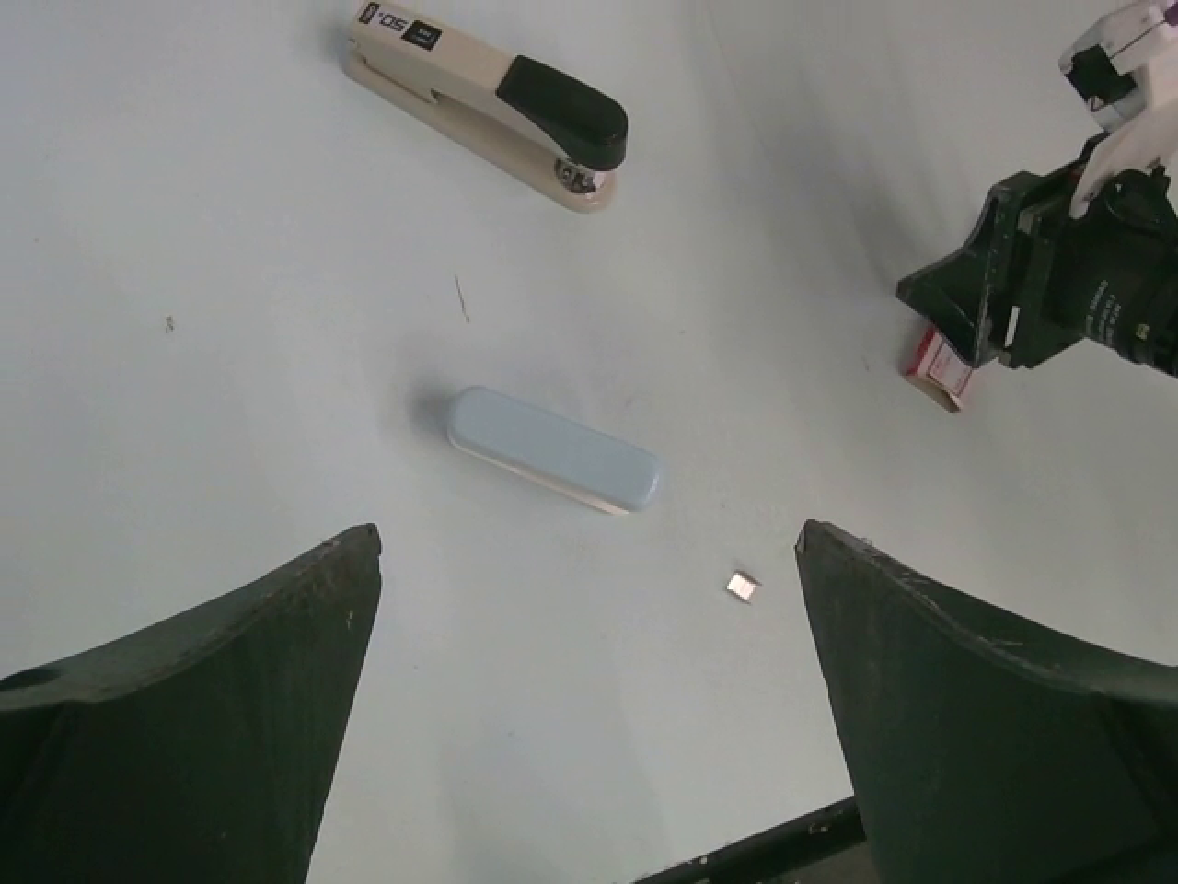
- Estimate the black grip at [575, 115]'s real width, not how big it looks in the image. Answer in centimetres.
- 3.0cm
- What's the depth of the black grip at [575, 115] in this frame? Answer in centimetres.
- 34.3cm
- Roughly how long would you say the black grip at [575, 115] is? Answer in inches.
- 2.6in
